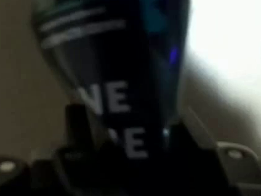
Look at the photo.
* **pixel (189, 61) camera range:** 22cm
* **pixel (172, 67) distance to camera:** 14cm
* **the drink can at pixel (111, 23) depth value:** 13cm
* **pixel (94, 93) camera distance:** 14cm
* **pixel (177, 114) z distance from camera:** 15cm
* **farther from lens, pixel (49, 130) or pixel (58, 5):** pixel (49, 130)
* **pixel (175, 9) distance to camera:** 14cm
